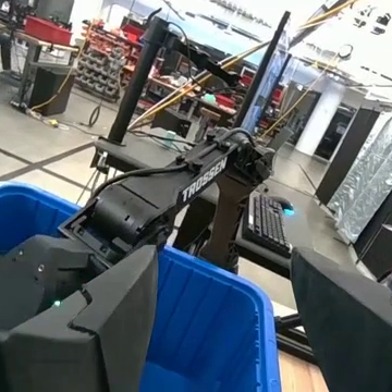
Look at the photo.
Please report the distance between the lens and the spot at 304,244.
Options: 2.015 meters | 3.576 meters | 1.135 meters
1.135 meters

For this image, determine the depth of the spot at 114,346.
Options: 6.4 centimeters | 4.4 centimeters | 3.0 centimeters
6.4 centimeters

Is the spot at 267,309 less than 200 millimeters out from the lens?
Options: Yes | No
No

